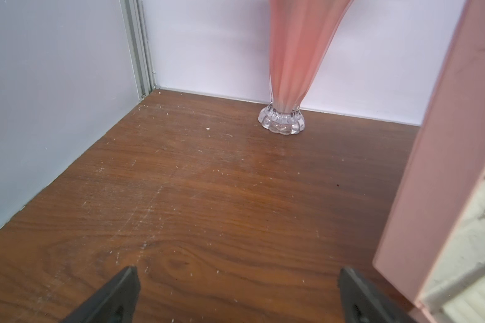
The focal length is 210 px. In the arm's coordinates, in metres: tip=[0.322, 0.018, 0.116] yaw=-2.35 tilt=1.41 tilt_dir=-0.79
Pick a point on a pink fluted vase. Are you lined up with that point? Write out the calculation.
Pink fluted vase: pixel (301, 47)
Spot straight below the gripper: below the picture
Offset right in the picture ≈ 0.107 m
Offset up in the picture ≈ 0.318 m
Picture right, in the arm's axes = (cos(yaw), sin(yaw)) = (cos(-2.35), sin(-2.35)) = (-0.703, -0.711)
Picture up, in the arm's axes = (-sin(yaw), cos(yaw)) = (0.711, -0.703)
Move = offset right * picture right + offset up * picture up = 0.107 * (-0.703, -0.711) + 0.318 * (0.711, -0.703) = (0.151, -0.300) m
New position = tip + move = (0.322, 0.018) + (0.151, -0.300) = (0.473, -0.282) m
Distance to move = sqrt(0.151^2 + (-0.300)^2) = 0.336 m
Lined up (within 0.02 m)? 0.336 >= 0.02, so no
